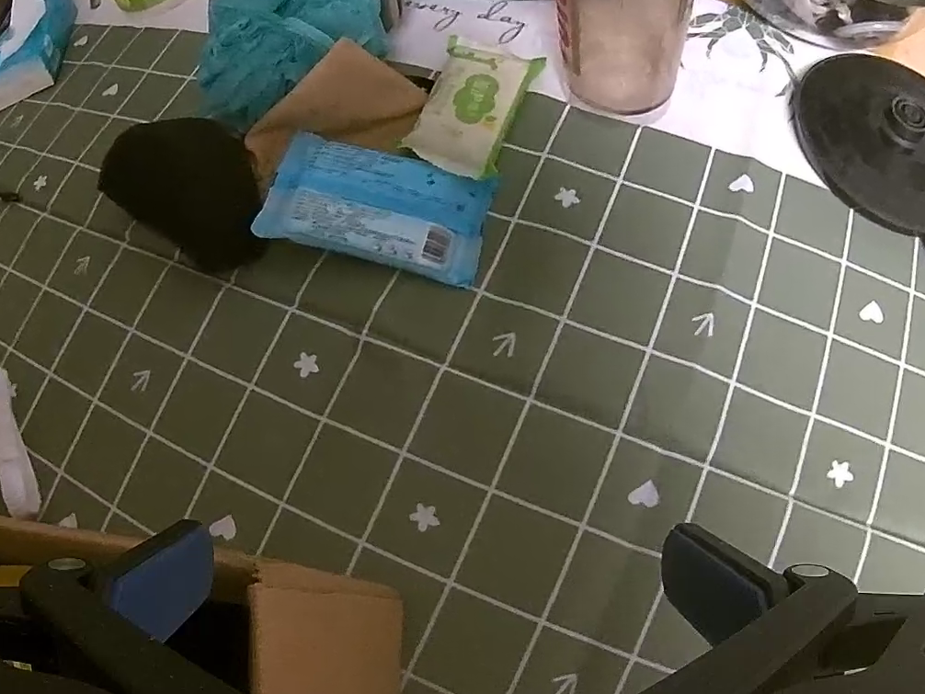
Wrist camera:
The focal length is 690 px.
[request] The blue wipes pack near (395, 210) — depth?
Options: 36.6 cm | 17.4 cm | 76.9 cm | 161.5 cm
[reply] 36.6 cm
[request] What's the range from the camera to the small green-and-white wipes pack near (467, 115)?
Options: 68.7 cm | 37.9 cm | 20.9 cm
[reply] 37.9 cm
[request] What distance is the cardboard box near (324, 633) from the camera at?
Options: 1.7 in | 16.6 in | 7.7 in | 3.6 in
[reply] 7.7 in
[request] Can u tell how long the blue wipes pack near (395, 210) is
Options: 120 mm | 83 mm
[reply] 120 mm
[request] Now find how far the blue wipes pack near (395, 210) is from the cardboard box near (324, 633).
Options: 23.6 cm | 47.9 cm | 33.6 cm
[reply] 23.6 cm
